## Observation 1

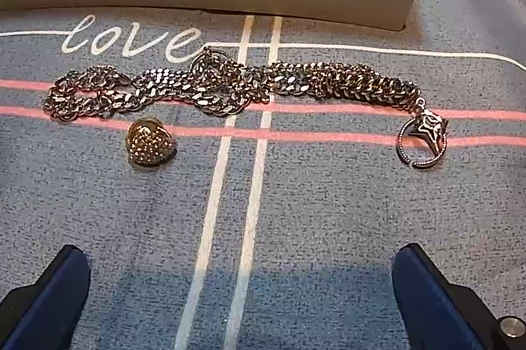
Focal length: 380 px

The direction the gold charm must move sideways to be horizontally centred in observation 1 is right.
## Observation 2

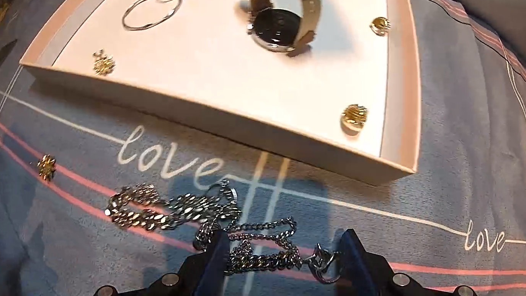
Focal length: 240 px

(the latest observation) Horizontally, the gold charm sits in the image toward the right.
